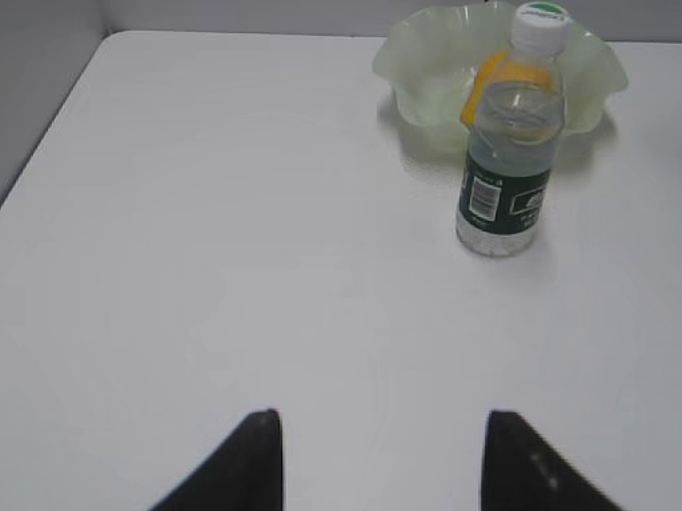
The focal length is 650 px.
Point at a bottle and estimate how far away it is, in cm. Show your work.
Position in the image: (516, 132)
Opposite edges: (476, 117), (557, 139)
Size in the image = √((557 - 476)² + (139 - 117)²) = 84 px
Actual size ≈ 5.2 cm
Distance = focal length × actual size / size in the image = 650 × 5.2 / 84 = 40.2 cm
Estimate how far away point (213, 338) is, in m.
0.428
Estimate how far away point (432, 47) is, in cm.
61.4
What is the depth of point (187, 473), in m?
0.366
